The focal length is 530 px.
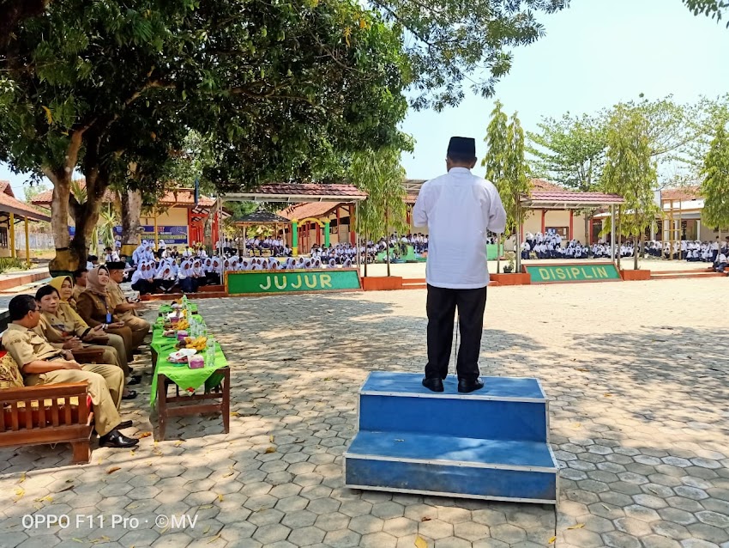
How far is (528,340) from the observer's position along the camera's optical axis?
8297 mm

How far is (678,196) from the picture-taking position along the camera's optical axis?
35.4 metres

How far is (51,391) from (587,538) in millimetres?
3502

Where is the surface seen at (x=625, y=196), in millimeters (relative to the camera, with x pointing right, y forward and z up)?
(9656, 19766, 2870)

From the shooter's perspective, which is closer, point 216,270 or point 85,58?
point 85,58

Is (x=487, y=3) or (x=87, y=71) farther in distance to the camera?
(x=487, y=3)

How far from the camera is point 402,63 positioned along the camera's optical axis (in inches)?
352

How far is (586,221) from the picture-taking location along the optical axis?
3700cm

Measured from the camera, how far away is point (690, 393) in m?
5.44

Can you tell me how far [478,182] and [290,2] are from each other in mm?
4964

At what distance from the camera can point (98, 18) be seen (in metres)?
5.89

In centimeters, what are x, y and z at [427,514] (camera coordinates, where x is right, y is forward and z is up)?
(37, 312, -140)

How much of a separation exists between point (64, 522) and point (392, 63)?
7671 millimetres

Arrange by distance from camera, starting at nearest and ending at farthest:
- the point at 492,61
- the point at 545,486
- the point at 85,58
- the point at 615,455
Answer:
1. the point at 545,486
2. the point at 615,455
3. the point at 85,58
4. the point at 492,61

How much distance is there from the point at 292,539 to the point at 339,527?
0.88 feet

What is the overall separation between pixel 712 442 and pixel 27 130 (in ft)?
27.9

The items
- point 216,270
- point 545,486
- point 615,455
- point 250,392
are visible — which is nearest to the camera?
point 545,486

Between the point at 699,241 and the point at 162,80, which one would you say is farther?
the point at 699,241

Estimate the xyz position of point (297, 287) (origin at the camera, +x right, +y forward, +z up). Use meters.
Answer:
(-1.89, 15.04, -0.37)

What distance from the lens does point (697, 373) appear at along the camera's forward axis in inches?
247

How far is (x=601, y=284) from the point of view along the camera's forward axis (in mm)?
17406

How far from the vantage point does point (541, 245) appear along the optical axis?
1299 inches

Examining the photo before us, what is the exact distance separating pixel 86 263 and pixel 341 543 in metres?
8.46
